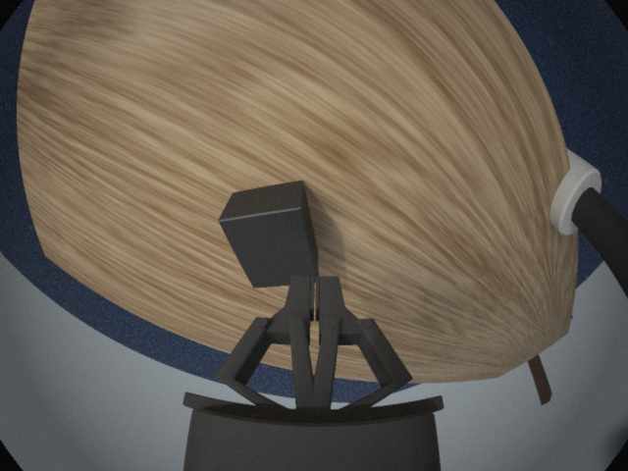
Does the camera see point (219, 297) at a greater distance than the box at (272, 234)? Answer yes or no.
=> yes
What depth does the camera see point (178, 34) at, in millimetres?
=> 82 mm
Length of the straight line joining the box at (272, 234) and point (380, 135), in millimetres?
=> 89 mm
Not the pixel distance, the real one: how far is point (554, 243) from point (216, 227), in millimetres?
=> 401 mm
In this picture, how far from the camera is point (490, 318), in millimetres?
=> 303 mm
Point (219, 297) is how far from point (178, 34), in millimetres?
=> 244 mm
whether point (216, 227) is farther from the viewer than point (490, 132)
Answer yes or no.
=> yes
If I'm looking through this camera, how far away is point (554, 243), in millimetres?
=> 192 mm
